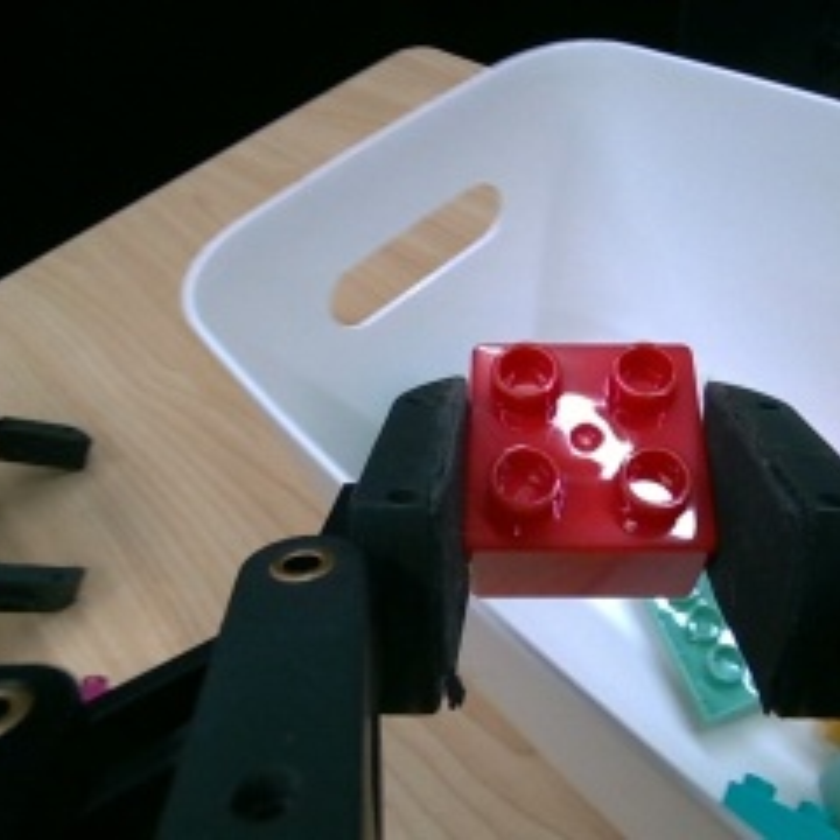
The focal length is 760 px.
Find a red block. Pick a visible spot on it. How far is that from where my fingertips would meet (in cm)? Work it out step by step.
Where the fingertips would meet: at (583, 464), depth ≈ 11.2 cm
Red block: at (589, 516), depth ≈ 9.6 cm
Forward = object depth - fingertip depth = 9.6 - 11.2 = -1.6 cm
Right of the fingertips ≈ 0.0 cm
Down from the fingertips ≈ 0.6 cm
Distance = √(forward² + right² + down²) = √((-1.6)² + 0.0² + 0.6²) = 1.7 cm
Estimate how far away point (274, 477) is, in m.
0.361
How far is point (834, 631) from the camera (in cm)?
7.6
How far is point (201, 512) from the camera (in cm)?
35.3
